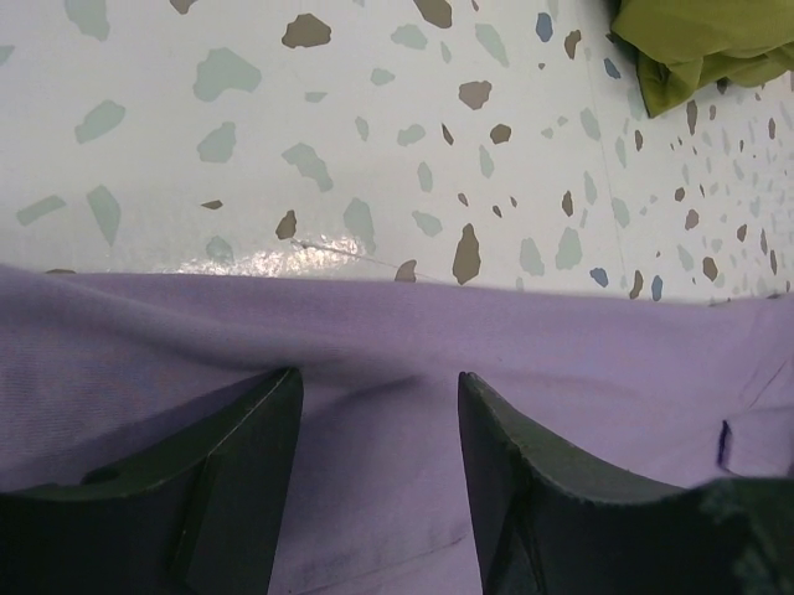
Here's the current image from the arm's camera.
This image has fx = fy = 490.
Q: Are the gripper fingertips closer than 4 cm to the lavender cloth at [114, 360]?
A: No
